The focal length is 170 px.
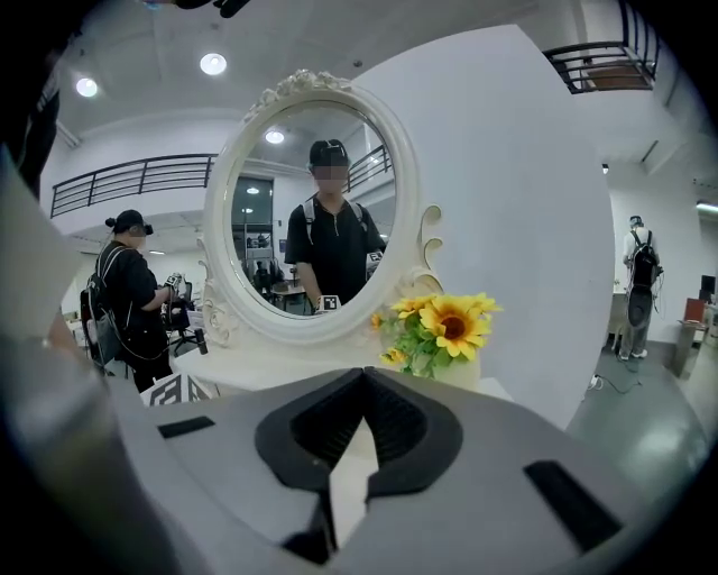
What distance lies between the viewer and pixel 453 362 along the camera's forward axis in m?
0.194

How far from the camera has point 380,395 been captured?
8.0 cm

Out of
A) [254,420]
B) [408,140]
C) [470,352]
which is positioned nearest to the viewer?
[254,420]

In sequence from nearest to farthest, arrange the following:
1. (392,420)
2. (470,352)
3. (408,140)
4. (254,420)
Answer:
(254,420) < (392,420) < (470,352) < (408,140)

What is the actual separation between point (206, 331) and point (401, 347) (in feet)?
1.792

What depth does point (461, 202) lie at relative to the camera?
28.1 cm

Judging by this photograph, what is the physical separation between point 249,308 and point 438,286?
42.1cm

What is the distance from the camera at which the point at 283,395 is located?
0.206ft

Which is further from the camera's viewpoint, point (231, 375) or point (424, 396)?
point (231, 375)

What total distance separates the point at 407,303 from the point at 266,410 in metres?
0.276

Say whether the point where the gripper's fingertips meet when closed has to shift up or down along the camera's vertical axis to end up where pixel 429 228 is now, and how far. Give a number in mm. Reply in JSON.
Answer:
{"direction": "up", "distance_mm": 159}

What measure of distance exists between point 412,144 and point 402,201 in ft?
0.413

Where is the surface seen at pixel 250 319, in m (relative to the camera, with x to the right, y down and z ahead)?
(-0.269, 0.082, 0.362)

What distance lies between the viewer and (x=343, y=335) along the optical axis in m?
0.340

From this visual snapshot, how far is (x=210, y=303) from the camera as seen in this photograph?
0.389m

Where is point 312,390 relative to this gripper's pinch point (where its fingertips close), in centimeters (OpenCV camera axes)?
(-1.7, -0.4, -3.6)

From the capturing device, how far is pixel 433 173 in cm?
27.9

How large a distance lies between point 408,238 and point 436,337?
7.26 inches

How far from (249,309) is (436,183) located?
1.606 feet

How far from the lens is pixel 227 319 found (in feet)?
1.259

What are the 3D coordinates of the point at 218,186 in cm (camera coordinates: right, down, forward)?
(-39.7, -27.1, 34.4)

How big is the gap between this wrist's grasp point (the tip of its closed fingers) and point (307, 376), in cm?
26.9

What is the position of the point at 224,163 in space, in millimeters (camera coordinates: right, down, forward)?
(-380, -337, 330)

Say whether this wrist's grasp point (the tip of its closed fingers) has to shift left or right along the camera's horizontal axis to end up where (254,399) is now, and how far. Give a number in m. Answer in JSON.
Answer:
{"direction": "left", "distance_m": 0.038}

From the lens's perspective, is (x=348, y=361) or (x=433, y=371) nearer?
(x=433, y=371)

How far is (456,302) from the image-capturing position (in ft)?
0.717

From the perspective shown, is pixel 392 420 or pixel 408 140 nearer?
pixel 392 420
